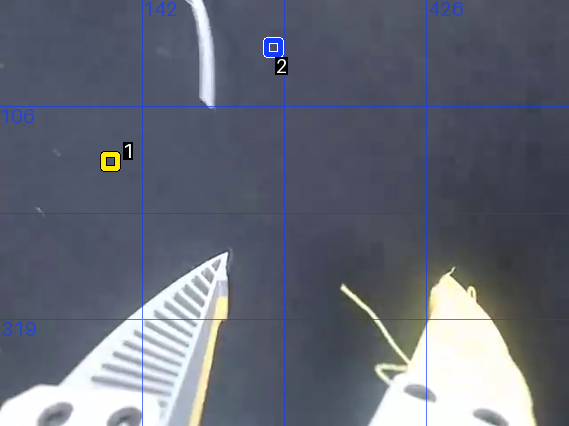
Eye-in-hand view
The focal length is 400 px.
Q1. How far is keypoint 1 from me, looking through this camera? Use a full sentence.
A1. From the viewpoint of this photo, keypoint 1 is 20.1 centimeters away.

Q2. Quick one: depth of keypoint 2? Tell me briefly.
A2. The depth at keypoint 2 is 19.5 centimeters.

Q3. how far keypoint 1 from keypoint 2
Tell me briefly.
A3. The distance from keypoint 1 to keypoint 2 is 9.7 centimeters.

